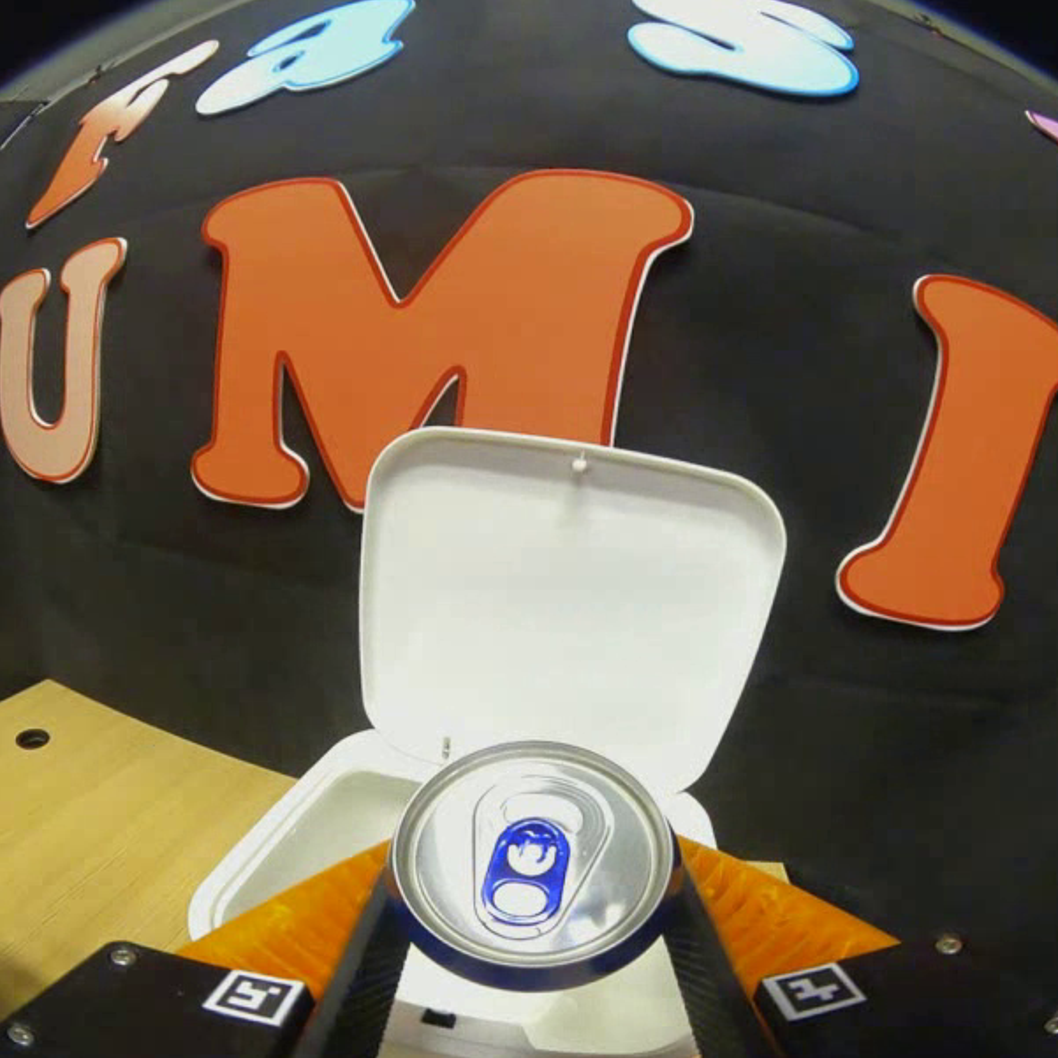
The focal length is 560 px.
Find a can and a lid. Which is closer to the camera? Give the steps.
Can: at (532, 851), depth ≈ 11.1 cm
Lid: at (571, 560), depth ≈ 24.9 cm
Compare the depths: 11.1 < 24.9
Answer: can
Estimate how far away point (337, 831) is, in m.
0.269
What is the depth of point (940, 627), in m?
0.364
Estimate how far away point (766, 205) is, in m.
0.246
